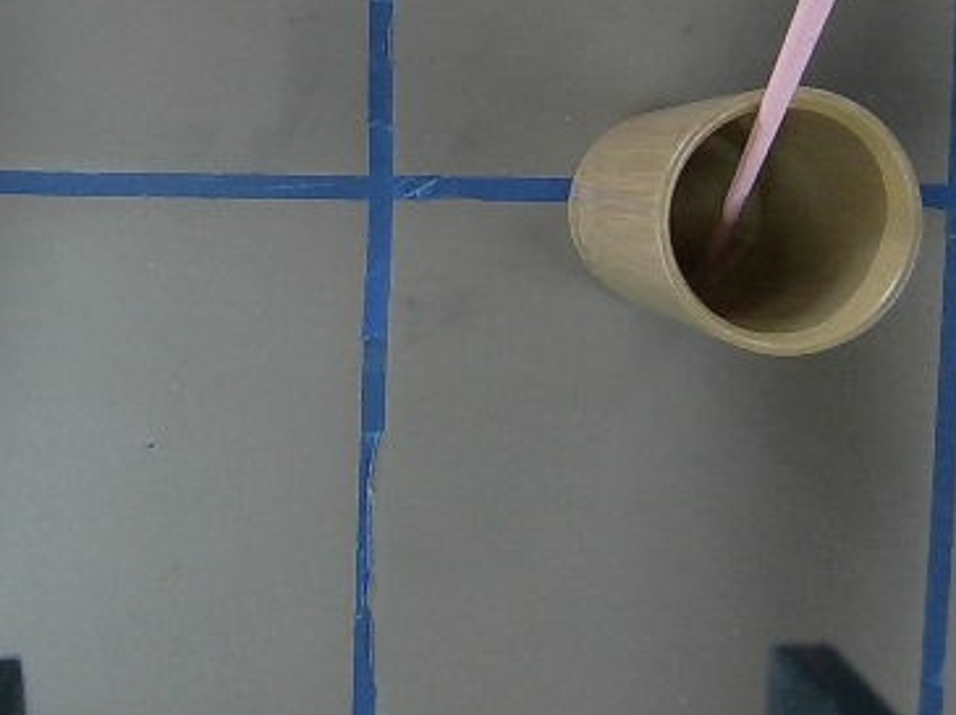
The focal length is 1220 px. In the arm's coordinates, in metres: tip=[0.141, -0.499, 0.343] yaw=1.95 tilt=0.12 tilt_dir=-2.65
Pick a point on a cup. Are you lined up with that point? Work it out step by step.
Cup: at (821, 252)
Where the gripper would land: (343, 382)
Gap right in the image ≈ 0.167 m
Gap up in the image ≈ 0.052 m
Image right, in the arm's axes = (cos(yaw), sin(yaw)) = (cos(1.95), sin(1.95)) = (-0.370, 0.929)
Image up, in the arm's axes = (-sin(yaw), cos(yaw)) = (-0.929, -0.370)
Move = gap right × image right + gap up × image up = 0.167 × (-0.370, 0.929) + 0.052 × (-0.929, -0.370) = (-0.110, 0.136) m
New position = tip + move = (0.141, -0.499) + (-0.110, 0.136) = (0.031, -0.363) m
Distance to move = √((-0.110)² + 0.136²) = 0.175 m
Lined up (within 0.02 m)? 0.175 ≥ 0.02, so no
